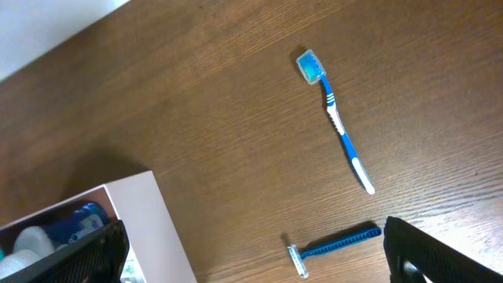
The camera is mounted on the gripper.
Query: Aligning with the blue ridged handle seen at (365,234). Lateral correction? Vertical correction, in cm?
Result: 14.2 centimeters right and 16.2 centimeters down
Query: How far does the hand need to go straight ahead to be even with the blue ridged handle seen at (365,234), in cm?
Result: 16.4 centimeters
